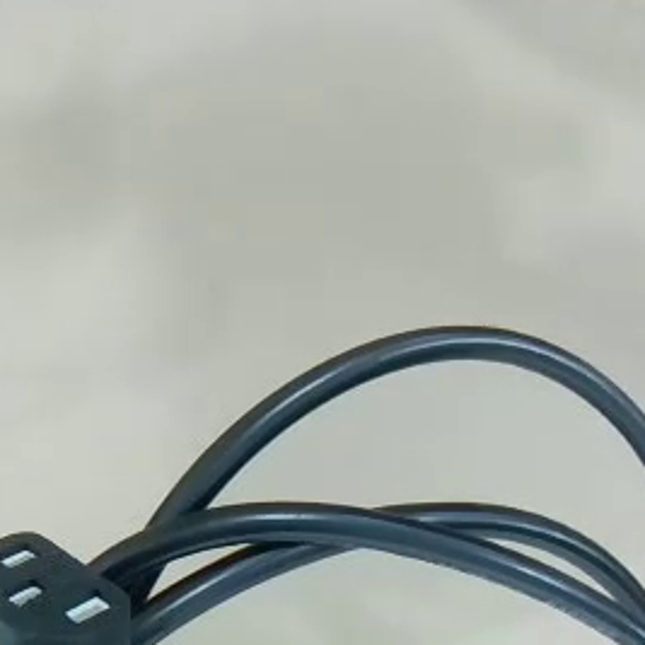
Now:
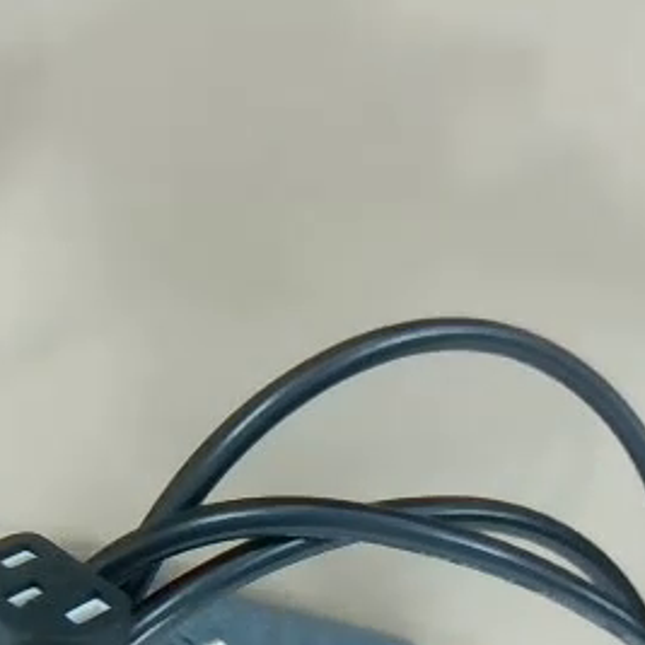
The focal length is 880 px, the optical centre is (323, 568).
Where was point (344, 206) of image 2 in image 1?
[401, 398]
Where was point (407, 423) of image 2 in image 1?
[422, 618]
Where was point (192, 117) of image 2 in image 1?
[266, 278]
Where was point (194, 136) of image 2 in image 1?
[265, 298]
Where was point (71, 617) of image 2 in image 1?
on the gripper
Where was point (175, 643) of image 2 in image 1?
out of view
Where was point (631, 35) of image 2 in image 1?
out of view
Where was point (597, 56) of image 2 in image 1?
out of view
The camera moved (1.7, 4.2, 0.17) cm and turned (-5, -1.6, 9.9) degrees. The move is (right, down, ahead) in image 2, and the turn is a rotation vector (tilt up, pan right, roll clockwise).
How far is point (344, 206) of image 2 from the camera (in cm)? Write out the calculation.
Match in image 1: (401, 398)
Lens distortion: too large to triangulate
Estimated depth ≈ 32.4 cm
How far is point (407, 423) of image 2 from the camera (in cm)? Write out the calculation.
Match in image 1: (422, 618)
Lens distortion: small
Without the rotation = (422, 618) rotated by (5, 1.6, -9.9) degrees = (447, 522)
Shift in y = 522 - 423 = 99 px
Pixels from centre = 522 - 568 = -46 px
Depth = (focal length × move down - pixels from centre × move ahead) / shift = (880 × 4.2 - (-46) × 0.17) / 99 = (3696 - (-7.82)) / 99 = 3703.82 / 99 = 37.4 cm
